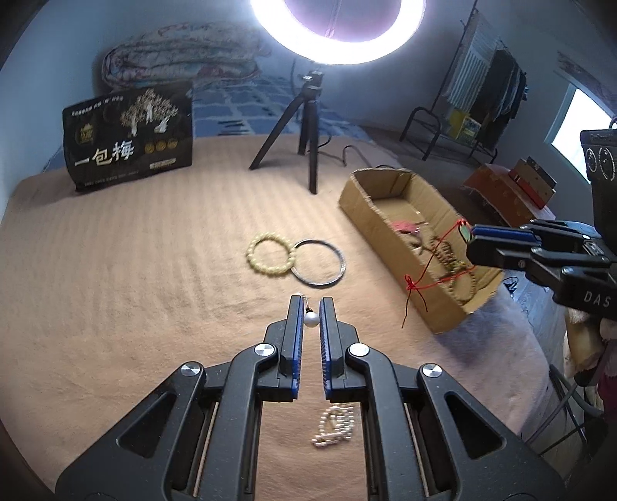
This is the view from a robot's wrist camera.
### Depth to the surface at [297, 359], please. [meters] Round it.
0.08 m

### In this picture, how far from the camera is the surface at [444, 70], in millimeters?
1560 mm

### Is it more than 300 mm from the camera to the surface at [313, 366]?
nope

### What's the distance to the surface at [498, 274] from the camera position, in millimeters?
292 mm

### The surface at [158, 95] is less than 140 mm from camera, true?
nope

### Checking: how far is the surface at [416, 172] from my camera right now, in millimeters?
1440 mm

